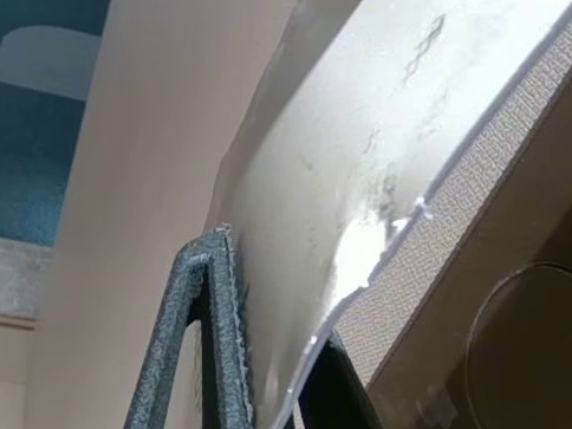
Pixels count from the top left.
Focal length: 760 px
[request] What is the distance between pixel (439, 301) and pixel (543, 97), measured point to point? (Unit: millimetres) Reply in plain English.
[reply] A string stretched from pixel (439, 301) to pixel (543, 97) would measure 47 millimetres.
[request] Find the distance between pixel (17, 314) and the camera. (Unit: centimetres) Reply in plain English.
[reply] Seen from the camera, pixel (17, 314) lies at a depth of 131 centimetres.
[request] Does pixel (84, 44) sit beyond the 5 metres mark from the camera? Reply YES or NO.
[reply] NO
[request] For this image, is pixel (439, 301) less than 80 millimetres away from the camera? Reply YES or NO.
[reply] NO
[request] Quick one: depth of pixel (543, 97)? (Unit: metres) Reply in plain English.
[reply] The range from the camera to pixel (543, 97) is 0.17 metres.
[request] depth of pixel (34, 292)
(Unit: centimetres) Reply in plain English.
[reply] From where the picture was taken, pixel (34, 292) is about 137 centimetres away.
